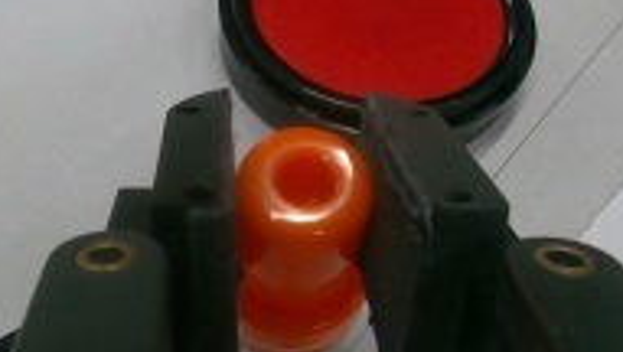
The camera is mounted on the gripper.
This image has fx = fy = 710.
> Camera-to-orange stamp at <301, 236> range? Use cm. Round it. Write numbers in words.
Nine centimetres.
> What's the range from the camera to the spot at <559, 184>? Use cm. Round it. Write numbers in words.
Fifteen centimetres.
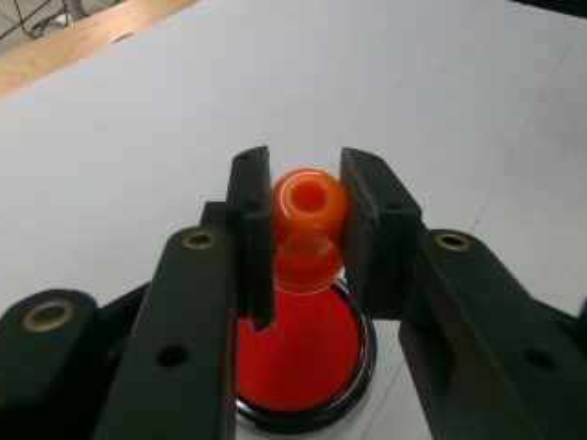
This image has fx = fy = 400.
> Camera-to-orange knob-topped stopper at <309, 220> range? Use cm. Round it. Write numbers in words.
Ten centimetres.
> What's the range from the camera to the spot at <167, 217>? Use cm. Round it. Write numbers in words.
Twenty centimetres.
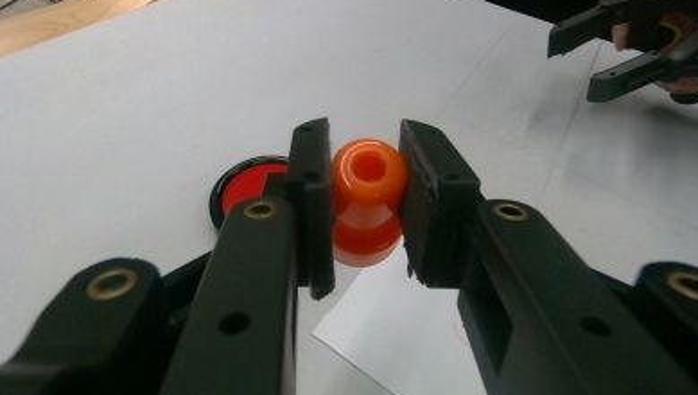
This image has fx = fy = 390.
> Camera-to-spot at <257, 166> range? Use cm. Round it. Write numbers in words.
Twenty-three centimetres.
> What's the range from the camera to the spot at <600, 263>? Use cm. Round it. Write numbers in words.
Twenty-four centimetres.
